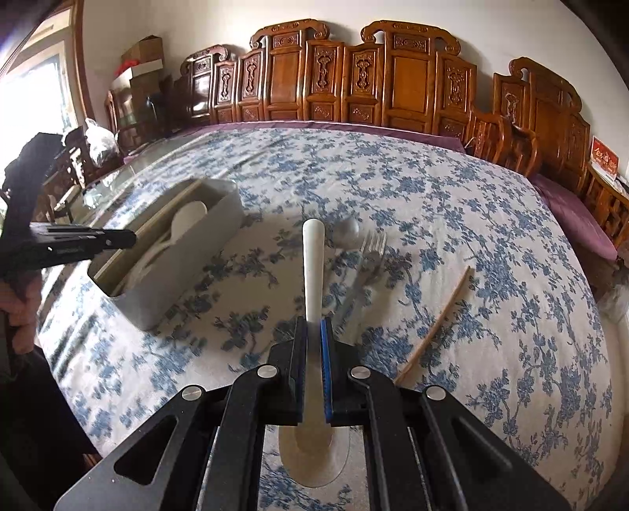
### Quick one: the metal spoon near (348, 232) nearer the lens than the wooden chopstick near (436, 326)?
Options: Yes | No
No

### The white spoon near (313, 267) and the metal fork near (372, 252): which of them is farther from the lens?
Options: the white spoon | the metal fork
the metal fork

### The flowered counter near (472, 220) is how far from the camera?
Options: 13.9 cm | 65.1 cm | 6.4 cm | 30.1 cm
30.1 cm

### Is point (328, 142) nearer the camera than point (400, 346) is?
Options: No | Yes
No

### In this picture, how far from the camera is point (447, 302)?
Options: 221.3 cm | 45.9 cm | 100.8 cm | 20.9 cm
20.9 cm

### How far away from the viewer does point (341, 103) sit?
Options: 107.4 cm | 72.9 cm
107.4 cm

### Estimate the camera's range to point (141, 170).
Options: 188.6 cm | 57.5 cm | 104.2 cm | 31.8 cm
57.5 cm

